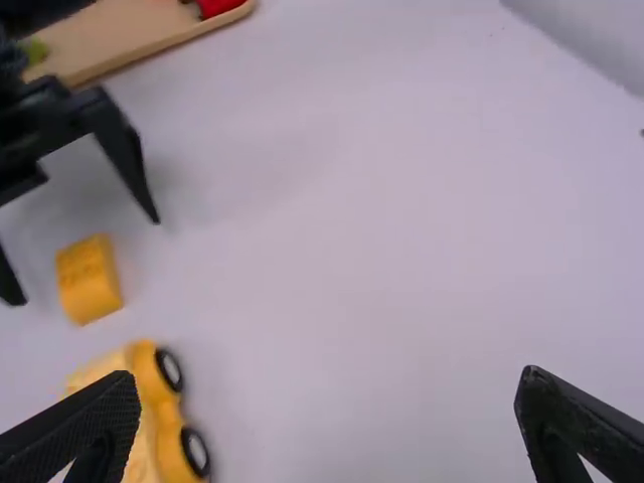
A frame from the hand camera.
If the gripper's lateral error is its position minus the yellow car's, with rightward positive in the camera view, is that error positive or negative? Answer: Positive.
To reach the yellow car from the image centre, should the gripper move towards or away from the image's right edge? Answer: Away from.
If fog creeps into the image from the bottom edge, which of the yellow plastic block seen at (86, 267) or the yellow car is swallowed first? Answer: The yellow car.
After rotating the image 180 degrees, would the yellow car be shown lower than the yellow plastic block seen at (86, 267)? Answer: No.
